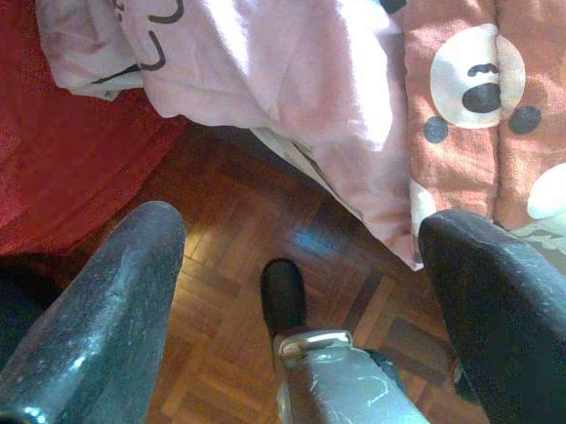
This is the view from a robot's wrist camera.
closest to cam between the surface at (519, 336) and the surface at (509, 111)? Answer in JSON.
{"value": "surface at (519, 336)"}
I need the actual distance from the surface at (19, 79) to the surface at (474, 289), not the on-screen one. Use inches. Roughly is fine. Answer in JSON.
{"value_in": 14}
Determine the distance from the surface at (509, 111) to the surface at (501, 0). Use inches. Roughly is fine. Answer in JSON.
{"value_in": 2}
